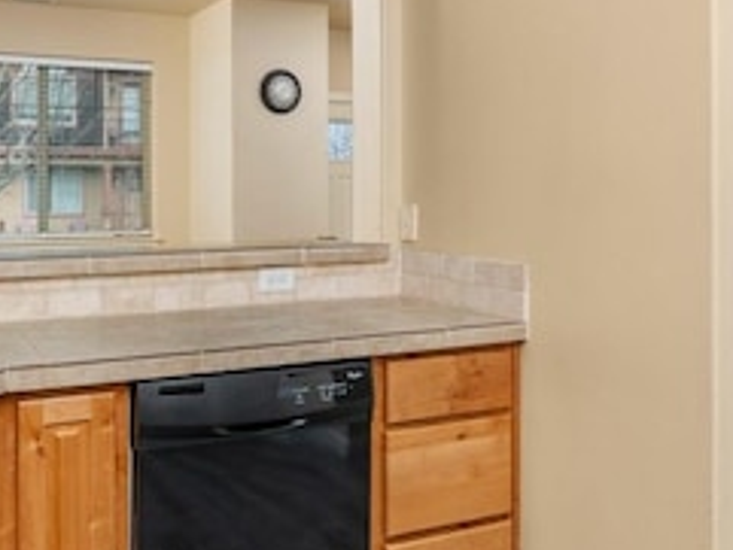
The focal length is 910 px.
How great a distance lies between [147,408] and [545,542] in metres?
1.12

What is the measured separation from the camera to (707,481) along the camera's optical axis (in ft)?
6.44

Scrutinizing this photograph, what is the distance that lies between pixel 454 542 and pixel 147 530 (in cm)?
84

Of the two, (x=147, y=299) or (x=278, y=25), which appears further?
(x=278, y=25)

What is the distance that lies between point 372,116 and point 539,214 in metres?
0.79

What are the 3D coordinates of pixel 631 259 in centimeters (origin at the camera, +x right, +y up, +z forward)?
(60, 4, 210)

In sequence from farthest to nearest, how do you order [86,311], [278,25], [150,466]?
[278,25], [86,311], [150,466]

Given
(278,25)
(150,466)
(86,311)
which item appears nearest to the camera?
(150,466)

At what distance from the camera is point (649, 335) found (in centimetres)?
207

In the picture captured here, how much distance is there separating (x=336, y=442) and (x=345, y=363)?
188 mm

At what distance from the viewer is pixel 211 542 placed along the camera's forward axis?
2063 mm

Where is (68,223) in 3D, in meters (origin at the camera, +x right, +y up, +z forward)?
(-2.46, 0.44, 7.34)

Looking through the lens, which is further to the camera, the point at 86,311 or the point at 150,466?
the point at 86,311

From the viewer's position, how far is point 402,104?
113 inches

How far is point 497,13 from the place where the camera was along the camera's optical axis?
243 cm

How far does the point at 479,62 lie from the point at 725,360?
1060 mm

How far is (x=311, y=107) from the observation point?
22.9ft

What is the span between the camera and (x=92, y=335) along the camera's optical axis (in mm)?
2172

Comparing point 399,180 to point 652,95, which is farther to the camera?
point 399,180

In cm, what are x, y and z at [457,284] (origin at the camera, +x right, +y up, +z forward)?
(26, -2, 269)

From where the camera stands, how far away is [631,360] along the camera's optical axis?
2.12 m

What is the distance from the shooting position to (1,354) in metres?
1.93

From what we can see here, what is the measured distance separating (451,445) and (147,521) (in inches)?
31.8
